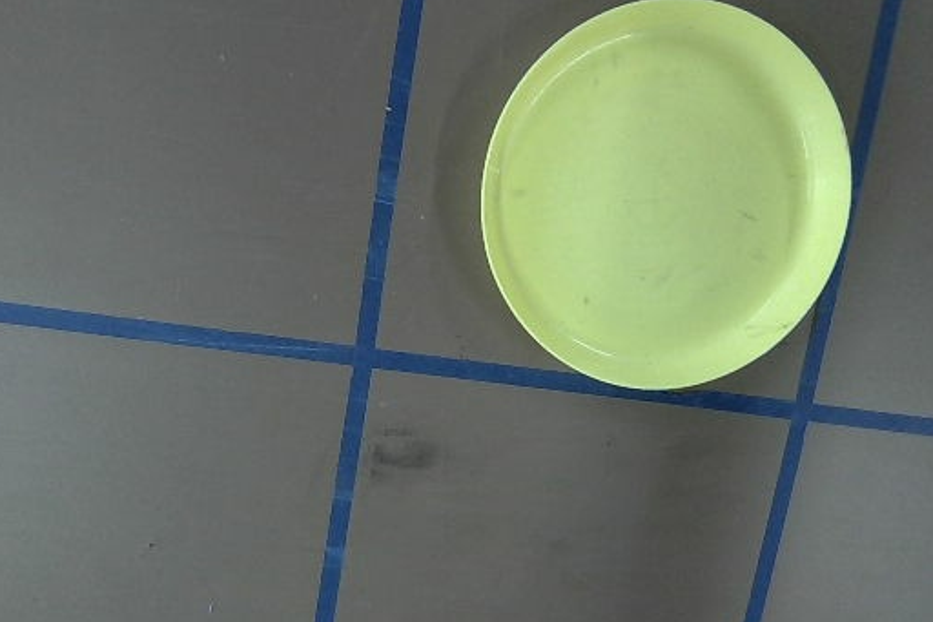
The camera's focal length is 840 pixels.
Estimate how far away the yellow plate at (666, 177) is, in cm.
39.5
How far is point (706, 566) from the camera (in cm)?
46.1
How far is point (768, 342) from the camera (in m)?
0.423
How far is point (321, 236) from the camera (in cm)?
40.6
